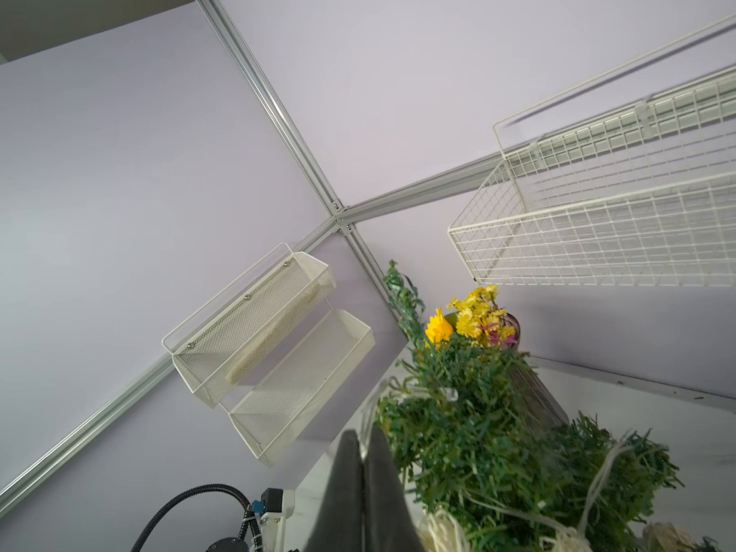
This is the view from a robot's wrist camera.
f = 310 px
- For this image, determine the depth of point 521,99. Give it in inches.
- 15.0 in
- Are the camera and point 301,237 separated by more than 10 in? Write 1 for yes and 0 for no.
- 1
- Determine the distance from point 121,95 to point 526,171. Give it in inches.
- 28.5 in
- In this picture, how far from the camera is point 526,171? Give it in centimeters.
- 40.9 cm
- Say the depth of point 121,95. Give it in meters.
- 0.570 m
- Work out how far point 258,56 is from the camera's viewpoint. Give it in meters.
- 0.670 m
